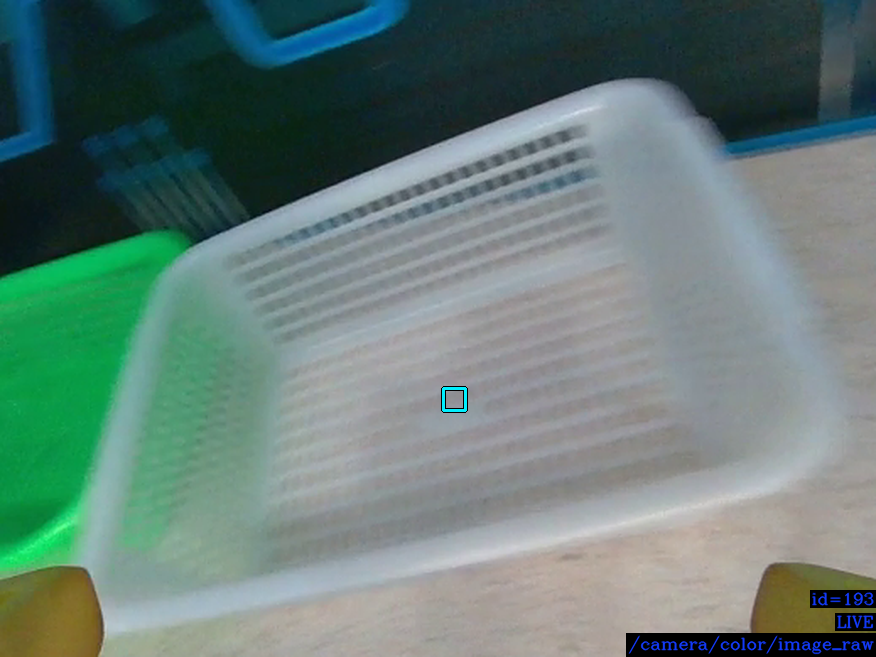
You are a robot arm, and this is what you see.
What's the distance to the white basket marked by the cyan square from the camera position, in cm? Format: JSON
{"estimate_cm": 41.9}
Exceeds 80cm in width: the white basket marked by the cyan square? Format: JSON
{"estimate": false}
